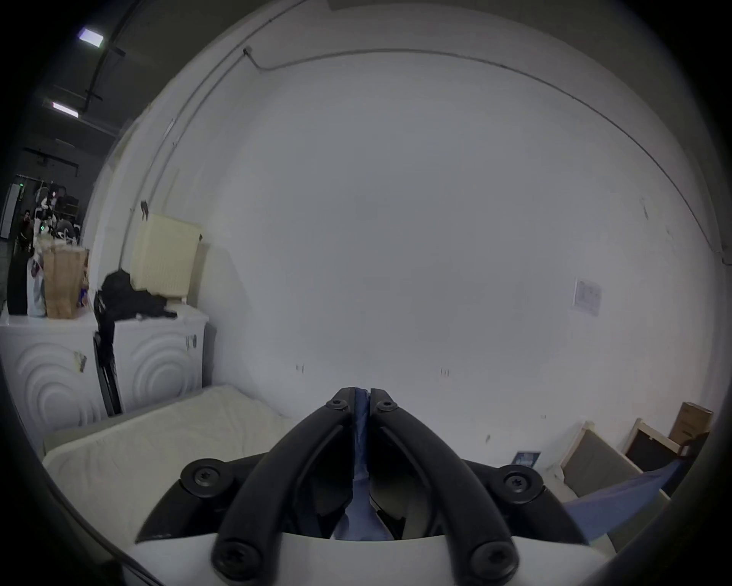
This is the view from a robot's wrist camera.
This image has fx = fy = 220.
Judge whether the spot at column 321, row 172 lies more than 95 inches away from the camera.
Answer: no
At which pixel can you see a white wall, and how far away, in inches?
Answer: column 396, row 239, 36 inches
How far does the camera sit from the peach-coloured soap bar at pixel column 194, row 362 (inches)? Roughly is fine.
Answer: The camera can't see the peach-coloured soap bar from here.
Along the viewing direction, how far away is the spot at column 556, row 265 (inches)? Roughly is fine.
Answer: around 29 inches
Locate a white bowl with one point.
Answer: I'd need a view that shows the white bowl, and this one doesn't.
